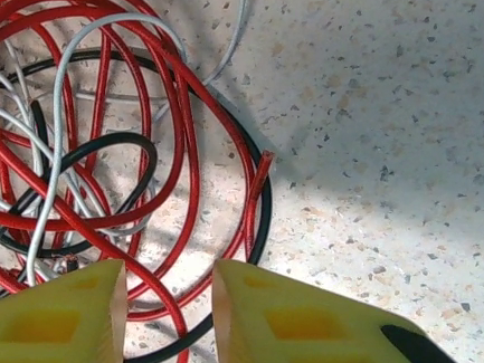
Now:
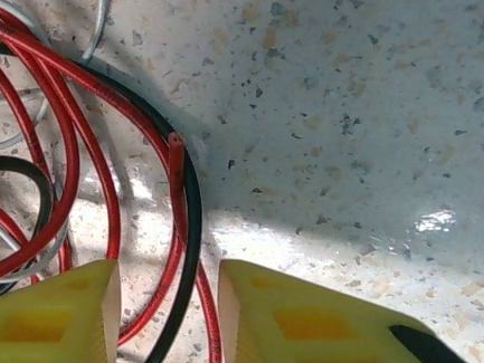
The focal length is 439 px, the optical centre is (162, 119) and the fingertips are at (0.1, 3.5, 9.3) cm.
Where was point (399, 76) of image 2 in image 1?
[427, 148]
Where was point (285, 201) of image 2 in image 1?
[326, 221]
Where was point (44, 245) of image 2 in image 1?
[131, 220]
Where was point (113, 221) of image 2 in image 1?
[191, 211]
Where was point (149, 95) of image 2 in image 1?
[244, 122]
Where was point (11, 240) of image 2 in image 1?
[101, 210]
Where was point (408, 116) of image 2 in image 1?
[428, 177]
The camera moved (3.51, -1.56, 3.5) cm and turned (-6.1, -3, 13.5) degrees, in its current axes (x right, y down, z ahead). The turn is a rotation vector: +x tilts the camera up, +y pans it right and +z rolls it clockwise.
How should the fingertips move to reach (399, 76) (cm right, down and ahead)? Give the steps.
In image 1: (427, 148)
Lens distortion: small
Corrected for the turn = (427, 148) rotated by (6.1, 3, -13.5) degrees = (455, 34)
Disparity in x = 455 − 399 = 56 px
Pixels from centre = 455 − 162 = 293 px
Depth = (focal length × move right − pixels from centre × move ahead) / disparity = (439 × 3.51 − 293 × 3.5) / 56 = (1540.89 − 1025.5) / 56 = 515.39 / 56 = 9.2 cm
Right of the camera = (x − centre x) × depth / focal length = (399 − 162) × 9.2 / 439 = 5.0 cm
Down from the camera = (y − centre y) × depth / focal length = (76 − 119) × 9.2 / 439 = -0.9 cm
From the fingertips = (right, down, depth) − fingertips = (5.0, -0.9, 9.2) − (0.1, 3.5, 9.3) = (4.9, -4.4, -0.1) cm
Is that point where the fingertips would close? no
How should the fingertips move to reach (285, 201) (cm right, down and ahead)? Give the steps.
In image 1: (326, 221)
Lens distortion: small
Corrected for the turn = (326, 221) rotated by (6.1, 3, -13.5) degrees = (364, 131)
Disparity in x = 364 − 285 = 79 px
Pixels from centre = 364 − 162 = 202 px
Depth = (focal length × move right − pixels from centre × move ahead) / disparity = (439 × 3.51 − 202 × 3.5) / 79 = (1540.89 − 707) / 79 = 833.89 / 79 = 10.6 cm
Right of the camera = (x − centre x) × depth / focal length = (285 − 162) × 10.6 / 439 = 3.0 cm
Down from the camera = (y − centre y) × depth / focal length = (201 − 119) × 10.6 / 439 = 2.0 cm
From the fingertips = (right, down, depth) − fingertips = (3.0, 2.0, 10.6) − (0.1, 3.5, 9.3) = (2.9, -1.5, 1.3) cm
Is that point where the fingertips would close? no
